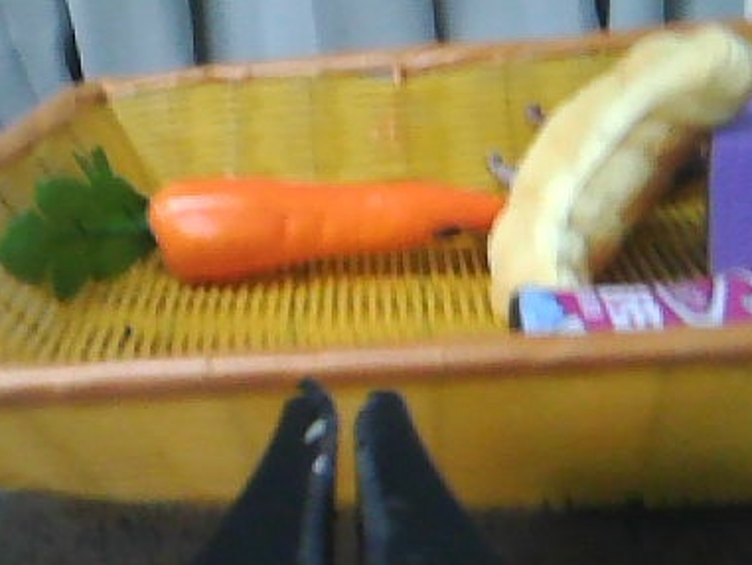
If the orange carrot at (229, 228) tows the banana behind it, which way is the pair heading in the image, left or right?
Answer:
left
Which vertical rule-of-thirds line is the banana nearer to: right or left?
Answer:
right
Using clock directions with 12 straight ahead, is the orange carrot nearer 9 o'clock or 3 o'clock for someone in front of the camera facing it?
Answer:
3 o'clock
